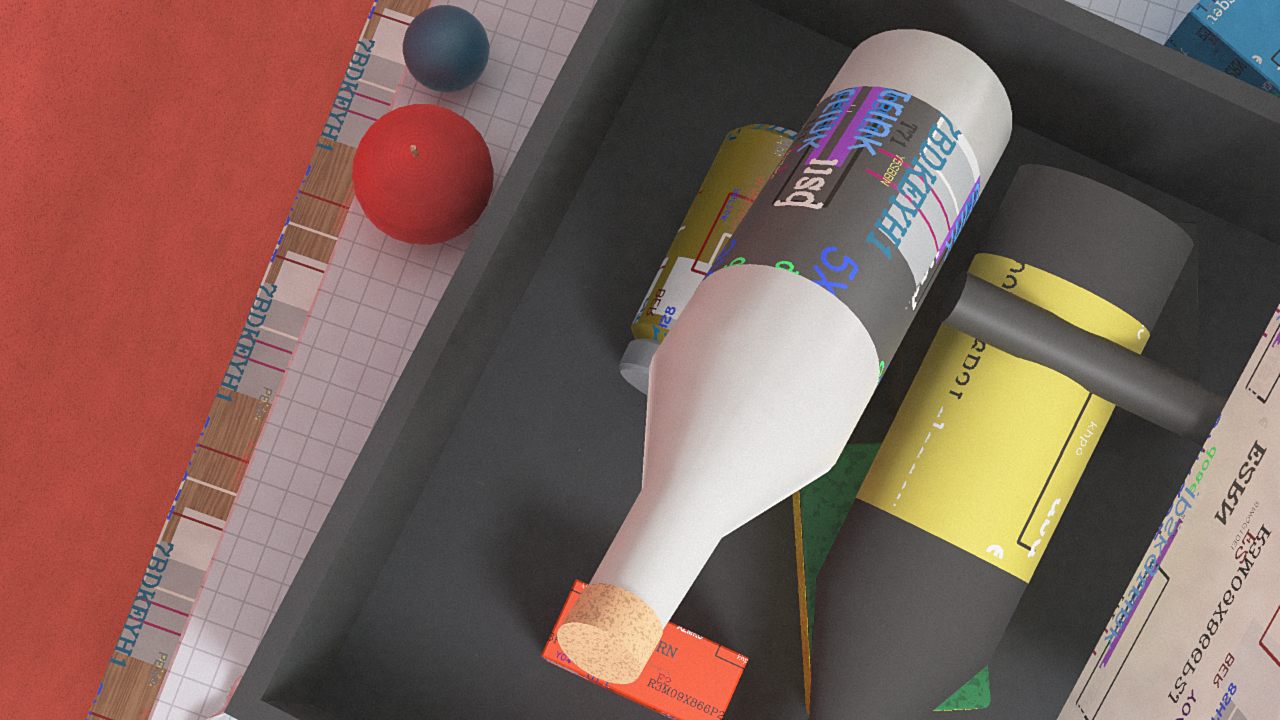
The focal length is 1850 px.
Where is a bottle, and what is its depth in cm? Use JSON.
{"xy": [795, 324], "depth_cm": 64.6}
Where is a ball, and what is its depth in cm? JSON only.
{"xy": [446, 48], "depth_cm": 83.4}
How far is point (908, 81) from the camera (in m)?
0.730
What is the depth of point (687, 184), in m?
0.859
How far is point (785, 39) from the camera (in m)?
0.874
